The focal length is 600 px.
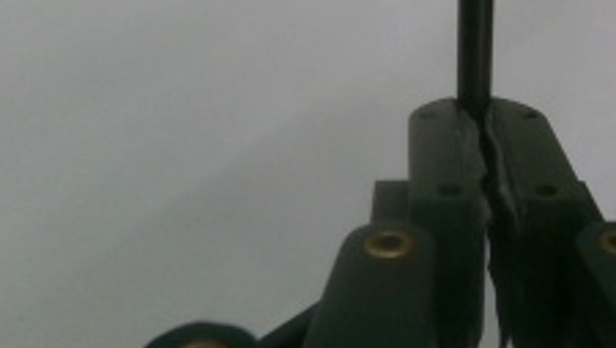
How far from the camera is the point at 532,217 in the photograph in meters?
0.07

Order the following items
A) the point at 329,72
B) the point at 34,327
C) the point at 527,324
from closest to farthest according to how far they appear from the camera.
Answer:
the point at 527,324
the point at 34,327
the point at 329,72

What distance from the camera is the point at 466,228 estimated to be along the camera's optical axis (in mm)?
75

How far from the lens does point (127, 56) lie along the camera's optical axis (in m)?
0.17

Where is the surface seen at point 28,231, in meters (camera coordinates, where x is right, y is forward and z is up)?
(-0.063, 0.151, -0.012)

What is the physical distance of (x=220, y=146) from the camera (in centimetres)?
16.1

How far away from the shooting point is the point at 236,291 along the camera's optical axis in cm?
14.4

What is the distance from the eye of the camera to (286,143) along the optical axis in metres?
0.16

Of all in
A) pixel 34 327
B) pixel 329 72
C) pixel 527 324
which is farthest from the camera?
pixel 329 72

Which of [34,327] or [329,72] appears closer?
[34,327]

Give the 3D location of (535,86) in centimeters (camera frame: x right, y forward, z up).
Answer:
(6.9, 17.0, 2.6)

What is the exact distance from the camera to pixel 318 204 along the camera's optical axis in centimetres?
15.3

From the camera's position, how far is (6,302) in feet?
0.47

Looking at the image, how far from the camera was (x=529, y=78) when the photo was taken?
17.1cm

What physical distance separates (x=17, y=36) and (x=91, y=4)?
21 millimetres

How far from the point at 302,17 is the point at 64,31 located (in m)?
0.07

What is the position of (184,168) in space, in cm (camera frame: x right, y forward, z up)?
(-3.0, 15.8, 0.2)

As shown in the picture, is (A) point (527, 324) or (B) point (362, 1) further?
(B) point (362, 1)

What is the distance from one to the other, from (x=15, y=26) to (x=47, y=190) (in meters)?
0.06

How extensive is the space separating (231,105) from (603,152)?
0.11m

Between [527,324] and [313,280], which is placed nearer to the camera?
[527,324]

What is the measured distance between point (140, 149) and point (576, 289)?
0.12 m

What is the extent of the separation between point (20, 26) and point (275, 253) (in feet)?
0.33
